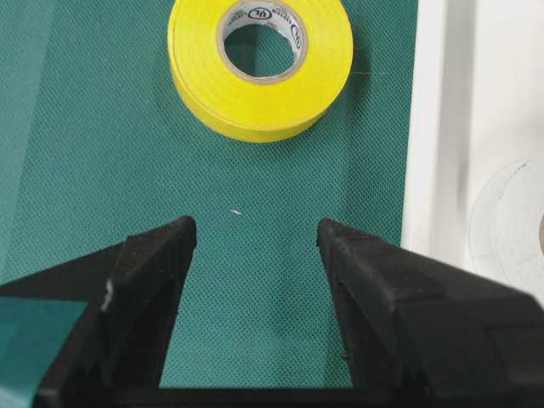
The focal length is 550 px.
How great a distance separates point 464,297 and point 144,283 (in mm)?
59

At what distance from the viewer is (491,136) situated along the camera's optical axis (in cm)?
24.1

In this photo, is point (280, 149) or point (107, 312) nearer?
point (107, 312)

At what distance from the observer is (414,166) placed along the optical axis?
19.2 cm

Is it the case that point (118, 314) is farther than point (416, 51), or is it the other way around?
point (416, 51)

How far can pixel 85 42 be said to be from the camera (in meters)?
0.228

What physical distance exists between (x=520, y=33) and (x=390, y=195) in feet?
0.322

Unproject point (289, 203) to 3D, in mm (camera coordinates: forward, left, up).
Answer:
(229, -9, 4)

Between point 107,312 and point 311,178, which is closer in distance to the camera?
point 107,312

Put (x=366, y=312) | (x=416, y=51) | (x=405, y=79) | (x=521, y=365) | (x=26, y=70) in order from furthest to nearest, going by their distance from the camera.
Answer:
1. (x=405, y=79)
2. (x=26, y=70)
3. (x=416, y=51)
4. (x=366, y=312)
5. (x=521, y=365)

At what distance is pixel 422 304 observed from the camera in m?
0.088

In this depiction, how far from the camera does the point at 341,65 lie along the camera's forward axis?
0.220 m

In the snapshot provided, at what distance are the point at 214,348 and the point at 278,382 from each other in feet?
0.094

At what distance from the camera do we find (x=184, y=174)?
0.226 m

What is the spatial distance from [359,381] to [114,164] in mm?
142

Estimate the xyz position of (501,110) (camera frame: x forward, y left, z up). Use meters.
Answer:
(0.243, -0.102, 0.045)

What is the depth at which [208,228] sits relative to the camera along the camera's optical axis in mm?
224

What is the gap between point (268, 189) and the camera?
0.752 feet

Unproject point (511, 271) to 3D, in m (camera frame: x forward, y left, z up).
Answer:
(0.214, -0.094, -0.023)

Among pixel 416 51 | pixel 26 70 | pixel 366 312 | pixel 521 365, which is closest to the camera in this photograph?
pixel 521 365

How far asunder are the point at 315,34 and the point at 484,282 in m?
0.150

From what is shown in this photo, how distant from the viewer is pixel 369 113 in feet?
0.785

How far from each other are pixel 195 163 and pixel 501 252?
127mm
